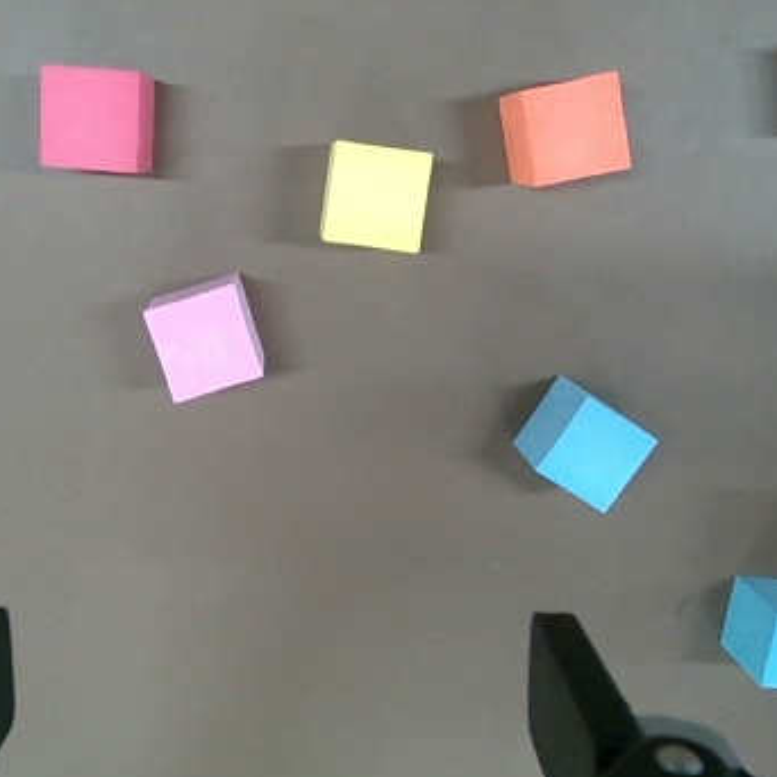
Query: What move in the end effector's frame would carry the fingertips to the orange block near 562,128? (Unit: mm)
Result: right 156, up 153, forward 393
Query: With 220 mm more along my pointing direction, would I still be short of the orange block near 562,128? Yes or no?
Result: yes
